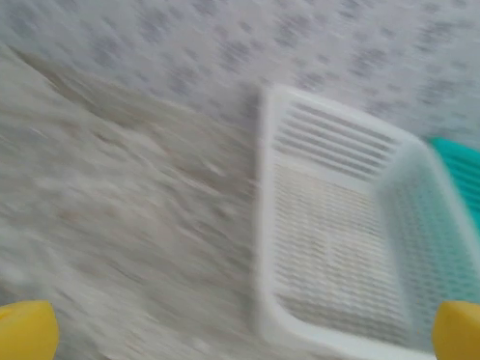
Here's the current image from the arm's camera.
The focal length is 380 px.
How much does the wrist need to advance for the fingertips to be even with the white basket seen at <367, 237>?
Roughly 0.355 metres
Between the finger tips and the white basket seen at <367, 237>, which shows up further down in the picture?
The finger tips
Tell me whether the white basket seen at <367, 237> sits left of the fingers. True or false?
False
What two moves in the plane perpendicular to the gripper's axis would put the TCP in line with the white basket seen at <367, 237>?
Right by 0.167 metres / down by 0.215 metres
